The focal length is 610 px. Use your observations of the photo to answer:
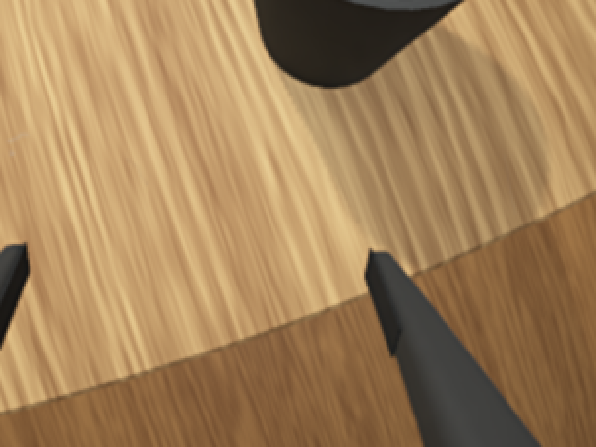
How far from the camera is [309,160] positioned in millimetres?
248

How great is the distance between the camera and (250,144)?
24.6 cm

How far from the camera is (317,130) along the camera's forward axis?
0.820 feet

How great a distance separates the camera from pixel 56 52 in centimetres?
24.0
